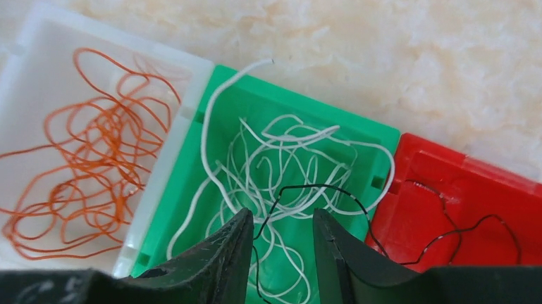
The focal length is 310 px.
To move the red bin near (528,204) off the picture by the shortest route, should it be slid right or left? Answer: Right.
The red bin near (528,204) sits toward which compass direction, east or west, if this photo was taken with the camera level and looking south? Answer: West.
